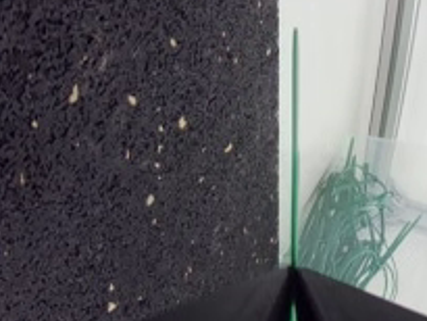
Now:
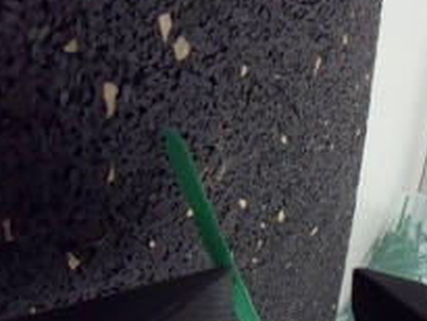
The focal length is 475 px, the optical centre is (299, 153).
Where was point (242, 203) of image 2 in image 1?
[132, 99]
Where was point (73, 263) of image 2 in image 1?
out of view
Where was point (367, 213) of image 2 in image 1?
[308, 153]
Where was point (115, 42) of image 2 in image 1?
out of view
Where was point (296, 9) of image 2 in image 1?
out of view
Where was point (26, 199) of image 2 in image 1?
out of view
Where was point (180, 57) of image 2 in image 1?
out of view
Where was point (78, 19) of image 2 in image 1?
out of view
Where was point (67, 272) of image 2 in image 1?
out of view
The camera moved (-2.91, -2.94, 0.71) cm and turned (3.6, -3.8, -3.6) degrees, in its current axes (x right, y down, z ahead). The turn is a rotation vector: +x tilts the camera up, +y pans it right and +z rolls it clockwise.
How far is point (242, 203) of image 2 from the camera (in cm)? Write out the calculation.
Match in image 1: (132, 99)
Lens distortion: too large to triangulate
Estimated depth ≈ 16.1 cm
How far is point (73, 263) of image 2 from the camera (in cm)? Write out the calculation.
Match in image 1: out of view, so can't triangulate
Estimated depth ≈ 9.5 cm
